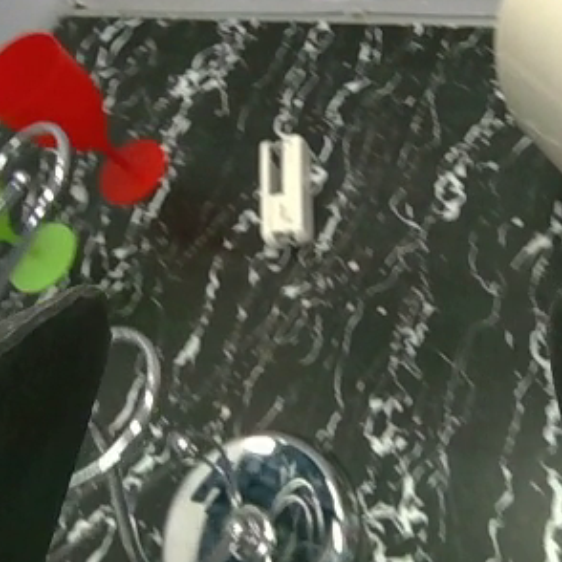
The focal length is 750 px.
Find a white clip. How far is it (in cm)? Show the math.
Location: (287, 222)
Edge pixels: (261, 190), (311, 189)
Apparent size = sqrt((311 - 261)**2 + (190 - 189)**2) = 50 px
Actual size ~ 4.3 cm
Depth = focal length * actual size / apparent size = 750 * 4.3 / 50 = 64.5 cm
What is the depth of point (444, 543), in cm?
49.0
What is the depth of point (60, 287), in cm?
70.9
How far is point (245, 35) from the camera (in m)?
0.80
